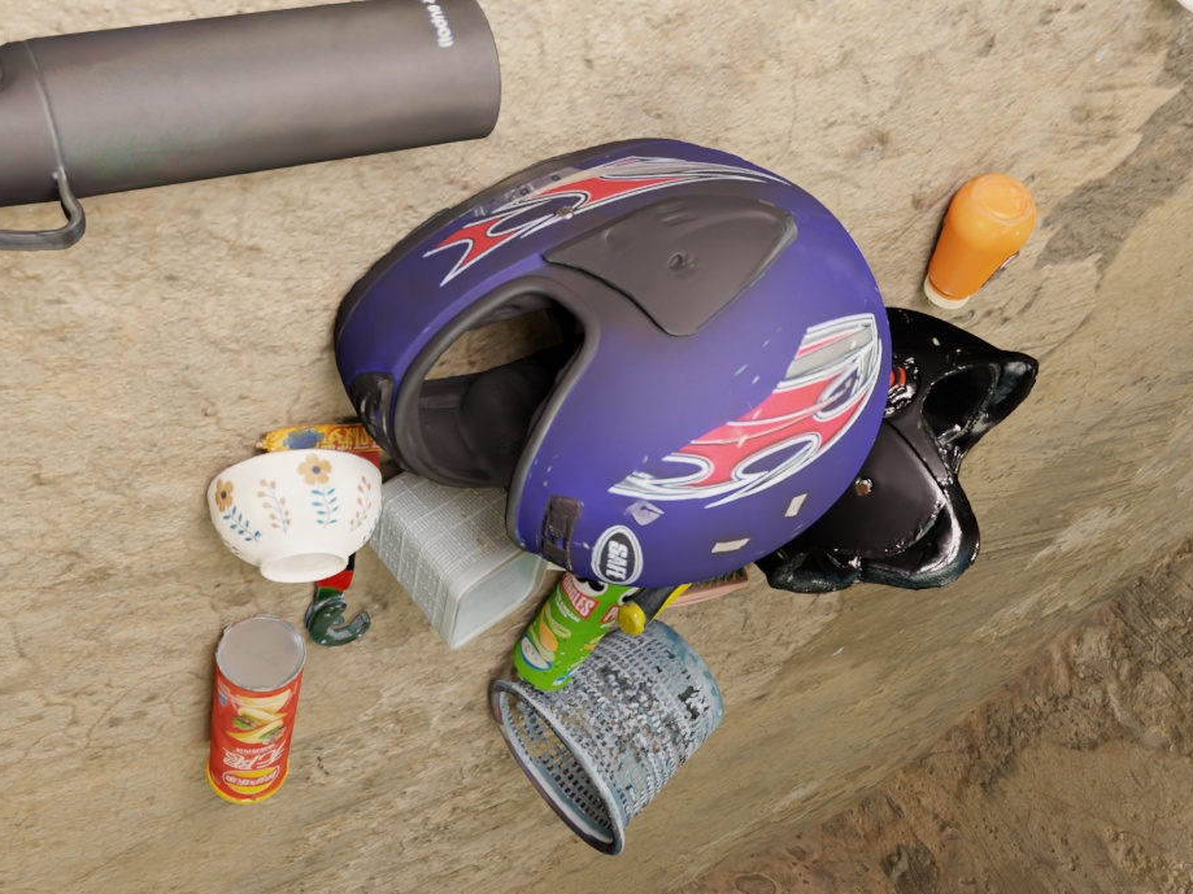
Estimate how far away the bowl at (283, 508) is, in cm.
79.0
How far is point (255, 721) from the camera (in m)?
0.968
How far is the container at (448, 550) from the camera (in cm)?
87.7
